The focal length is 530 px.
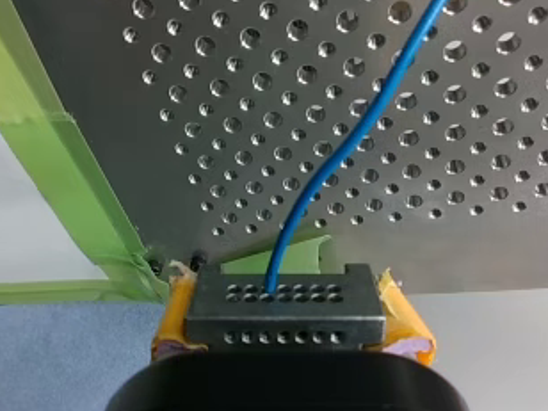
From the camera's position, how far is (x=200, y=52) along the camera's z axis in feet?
0.768

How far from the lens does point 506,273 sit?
307 mm

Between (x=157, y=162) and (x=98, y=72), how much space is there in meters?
0.054

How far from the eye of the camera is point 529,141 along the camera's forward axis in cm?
24.8

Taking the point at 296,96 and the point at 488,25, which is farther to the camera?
the point at 296,96

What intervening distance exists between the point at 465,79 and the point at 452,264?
0.393 feet

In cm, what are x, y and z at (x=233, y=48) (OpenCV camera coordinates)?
(-1.7, -6.7, 23.0)

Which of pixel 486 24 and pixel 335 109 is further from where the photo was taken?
pixel 335 109

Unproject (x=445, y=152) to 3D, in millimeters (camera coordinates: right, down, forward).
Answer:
(81, -25, 255)

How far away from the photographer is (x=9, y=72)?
254 millimetres

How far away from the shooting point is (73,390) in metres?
0.455

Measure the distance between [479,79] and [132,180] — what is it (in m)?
0.180

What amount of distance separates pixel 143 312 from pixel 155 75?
0.697 ft

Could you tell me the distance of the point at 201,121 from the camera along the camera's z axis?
25.9cm

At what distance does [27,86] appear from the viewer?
25.8 cm

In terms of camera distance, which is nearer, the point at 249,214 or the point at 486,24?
the point at 486,24

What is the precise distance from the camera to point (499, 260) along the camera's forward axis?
30.1 centimetres
